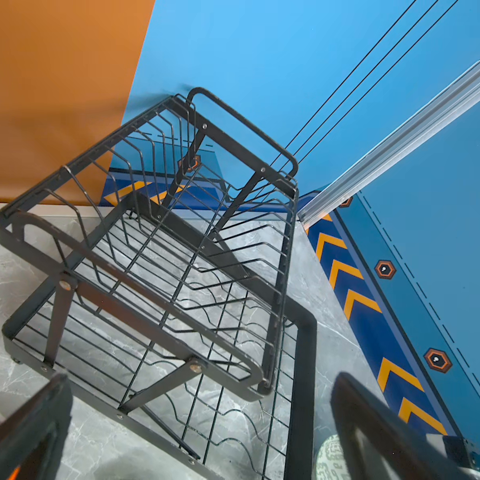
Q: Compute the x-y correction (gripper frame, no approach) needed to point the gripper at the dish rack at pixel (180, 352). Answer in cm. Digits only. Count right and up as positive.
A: (-1.7, -5.7)
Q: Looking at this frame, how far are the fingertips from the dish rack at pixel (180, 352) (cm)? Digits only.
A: 8.7
